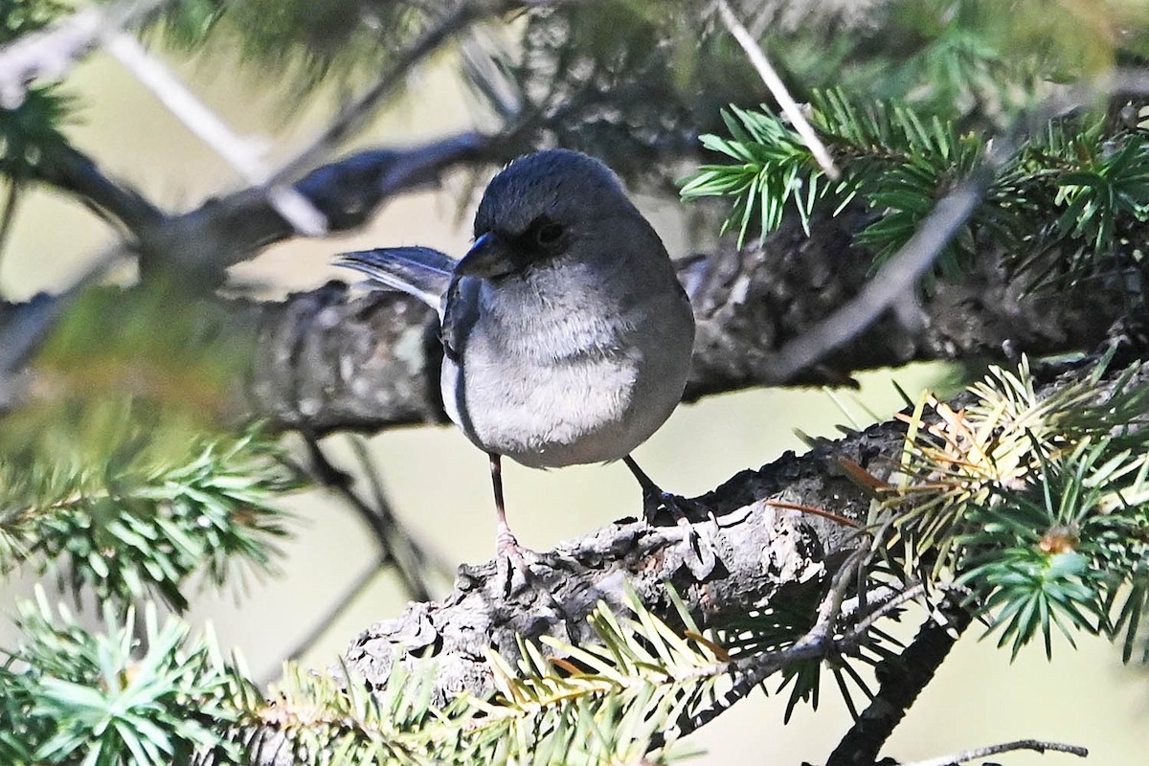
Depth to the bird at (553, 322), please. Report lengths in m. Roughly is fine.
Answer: 0.42 meters.
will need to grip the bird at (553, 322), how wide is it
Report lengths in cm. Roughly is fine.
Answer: 6 centimeters.
